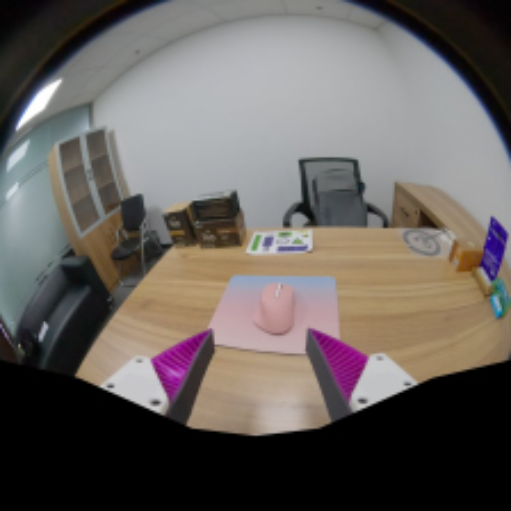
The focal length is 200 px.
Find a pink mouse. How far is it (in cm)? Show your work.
Position in the image: (274, 313)
Opposite edges: (258, 309), (293, 309)
Size in the image = 293 - 258 = 35 px
True size ~ 6.6 cm
Distance = focal length * true size / size in the image = 200 * 6.6 / 35 = 37.7 cm
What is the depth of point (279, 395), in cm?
24.9
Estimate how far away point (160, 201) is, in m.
2.070
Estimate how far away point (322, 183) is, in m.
1.126
